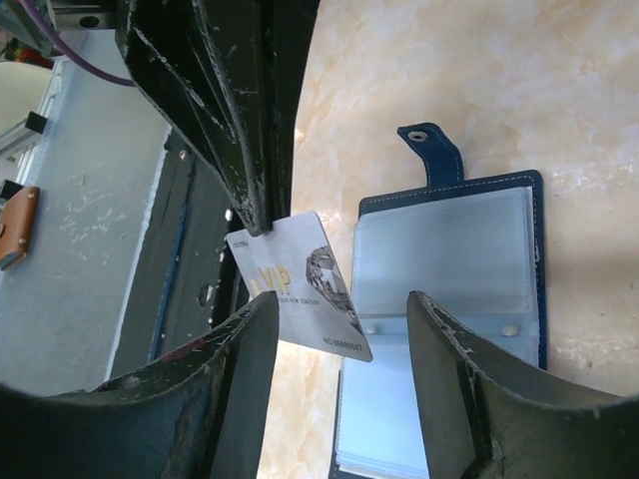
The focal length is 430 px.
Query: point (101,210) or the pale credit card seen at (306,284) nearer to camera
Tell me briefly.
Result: The pale credit card seen at (306,284) is the nearer one.
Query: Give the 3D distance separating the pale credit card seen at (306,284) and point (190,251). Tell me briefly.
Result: Around 9.3 in, point to point.
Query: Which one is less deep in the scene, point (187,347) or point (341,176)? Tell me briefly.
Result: Point (187,347) is nearer.
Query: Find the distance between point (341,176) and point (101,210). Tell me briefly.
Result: I'd say 13.1 in.
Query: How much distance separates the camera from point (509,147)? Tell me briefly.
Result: Somewhere near 8.5 in.
